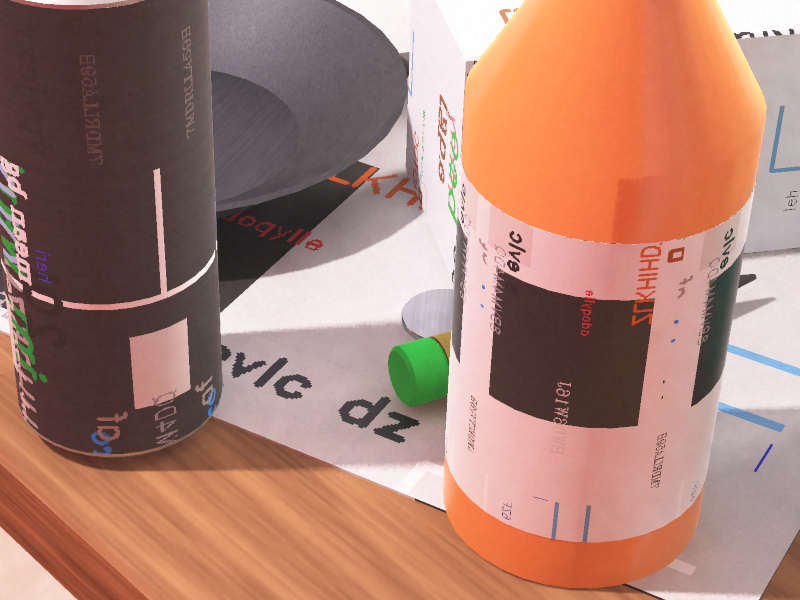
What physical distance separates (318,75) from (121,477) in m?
0.19

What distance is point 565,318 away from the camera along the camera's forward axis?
39.1 centimetres

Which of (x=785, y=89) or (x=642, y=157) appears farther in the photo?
(x=785, y=89)

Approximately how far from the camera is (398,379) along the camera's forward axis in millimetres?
487

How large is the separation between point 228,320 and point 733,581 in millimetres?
161

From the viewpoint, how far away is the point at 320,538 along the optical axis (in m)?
0.45

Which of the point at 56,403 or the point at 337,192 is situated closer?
the point at 56,403

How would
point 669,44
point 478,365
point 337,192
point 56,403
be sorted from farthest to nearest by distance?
1. point 337,192
2. point 56,403
3. point 478,365
4. point 669,44

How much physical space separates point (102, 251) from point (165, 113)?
3.7 cm

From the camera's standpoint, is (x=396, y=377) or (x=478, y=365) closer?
(x=478, y=365)

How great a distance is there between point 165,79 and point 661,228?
0.12 meters

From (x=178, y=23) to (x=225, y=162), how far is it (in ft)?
0.57

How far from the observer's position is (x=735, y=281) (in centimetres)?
40.6

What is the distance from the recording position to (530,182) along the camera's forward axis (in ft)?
1.24

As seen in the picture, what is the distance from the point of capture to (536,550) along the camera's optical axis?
432 millimetres

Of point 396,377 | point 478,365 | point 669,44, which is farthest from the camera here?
point 396,377

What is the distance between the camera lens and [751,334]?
519 millimetres

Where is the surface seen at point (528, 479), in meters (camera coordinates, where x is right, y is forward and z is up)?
(0.029, 0.421, -0.041)

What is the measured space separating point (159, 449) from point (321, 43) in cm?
19.6

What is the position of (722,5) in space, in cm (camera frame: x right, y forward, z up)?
(9.0, 51.8, 8.3)

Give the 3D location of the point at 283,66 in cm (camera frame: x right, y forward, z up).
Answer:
(-3.9, 61.7, 7.8)

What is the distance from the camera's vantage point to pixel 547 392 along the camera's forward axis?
40.4 cm

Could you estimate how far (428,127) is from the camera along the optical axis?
1.784 feet
